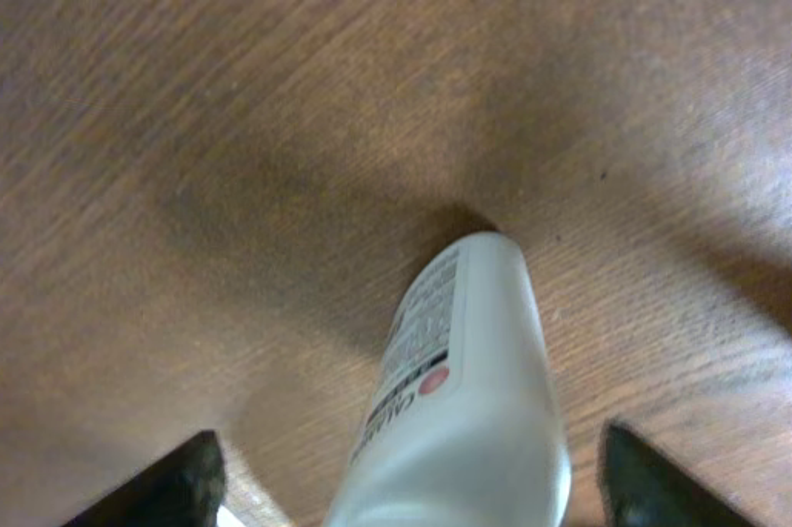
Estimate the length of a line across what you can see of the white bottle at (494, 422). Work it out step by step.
True span ≈ 3.6 cm
Edges: (381, 384), (565, 447)
Apparent span = √((565 − 381)² + (447 − 384)²) = 194 px
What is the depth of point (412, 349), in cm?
10.3
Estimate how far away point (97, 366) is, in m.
0.20
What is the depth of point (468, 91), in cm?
14.1
